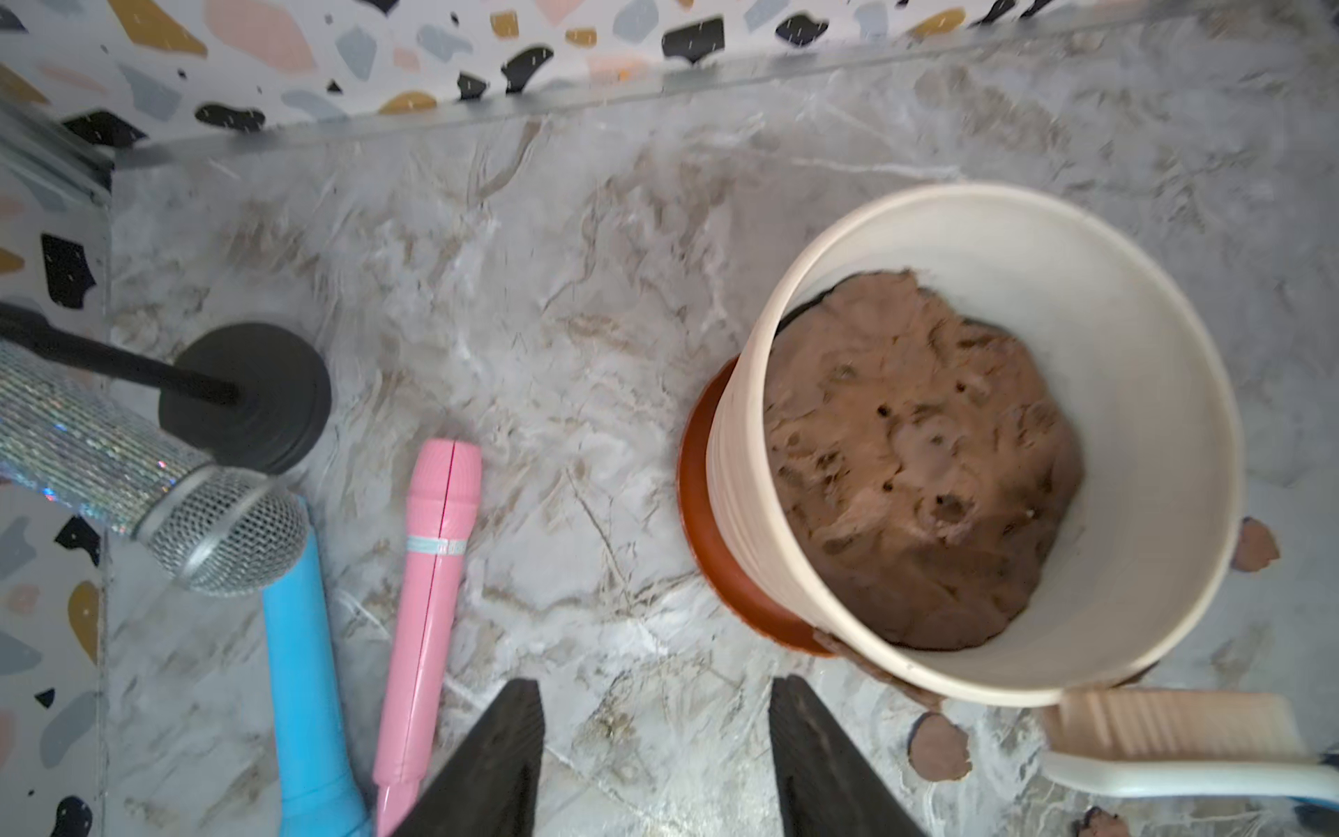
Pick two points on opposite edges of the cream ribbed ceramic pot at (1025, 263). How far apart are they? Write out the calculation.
Actual size ≈ 20.1 cm
Edge pixels: (862, 654), (1124, 236)
Size in pixels = √((1124 - 862)² + (654 - 236)²) = 493 px
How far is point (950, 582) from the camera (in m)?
0.23
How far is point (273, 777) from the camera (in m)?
0.31
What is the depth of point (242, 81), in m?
0.35
